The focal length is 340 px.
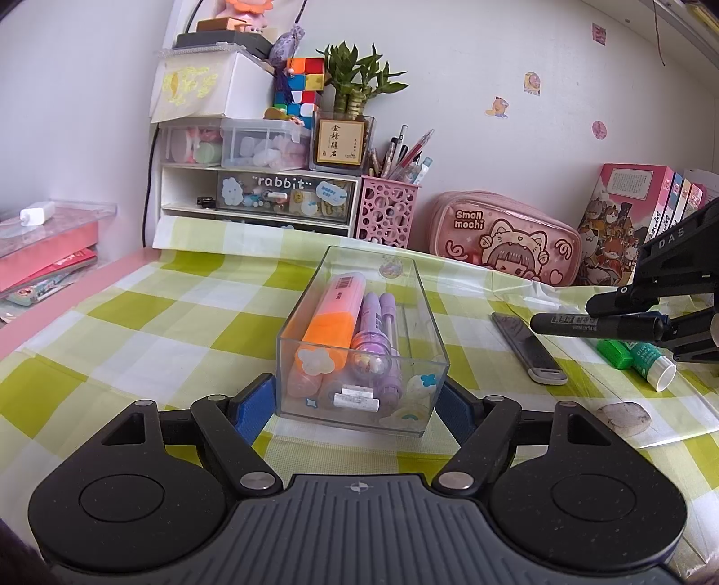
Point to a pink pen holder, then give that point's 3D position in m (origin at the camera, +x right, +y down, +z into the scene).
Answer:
(386, 209), at (0.035, -0.120, 0.416)

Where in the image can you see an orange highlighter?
[335, 310]

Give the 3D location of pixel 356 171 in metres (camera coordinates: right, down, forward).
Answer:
(-0.003, -0.164, 0.399)

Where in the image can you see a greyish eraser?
(622, 417)

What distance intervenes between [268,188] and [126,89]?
15.66 inches

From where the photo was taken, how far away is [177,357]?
177 mm

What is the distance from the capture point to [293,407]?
141 mm

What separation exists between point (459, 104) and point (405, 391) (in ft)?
1.473

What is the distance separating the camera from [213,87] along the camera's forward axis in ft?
0.805

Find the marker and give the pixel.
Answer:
(592, 324)

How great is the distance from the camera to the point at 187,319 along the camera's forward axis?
0.713 ft

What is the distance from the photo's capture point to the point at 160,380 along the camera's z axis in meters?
0.155

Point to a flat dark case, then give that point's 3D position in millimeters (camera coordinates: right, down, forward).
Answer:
(528, 348), at (138, 37, 247)

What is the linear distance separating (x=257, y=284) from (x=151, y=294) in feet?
0.317

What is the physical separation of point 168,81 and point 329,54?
21.5 centimetres

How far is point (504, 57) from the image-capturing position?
1.219ft

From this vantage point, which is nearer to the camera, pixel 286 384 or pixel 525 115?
pixel 286 384

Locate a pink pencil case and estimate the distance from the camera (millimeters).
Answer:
[503,243], 397 millimeters

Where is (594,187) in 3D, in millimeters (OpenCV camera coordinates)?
(393, -192, 435)

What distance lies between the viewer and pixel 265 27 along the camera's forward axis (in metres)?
0.340

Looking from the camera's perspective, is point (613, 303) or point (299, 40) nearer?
point (613, 303)

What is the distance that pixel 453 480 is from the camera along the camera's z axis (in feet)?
0.202

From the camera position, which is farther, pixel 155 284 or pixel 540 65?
pixel 540 65
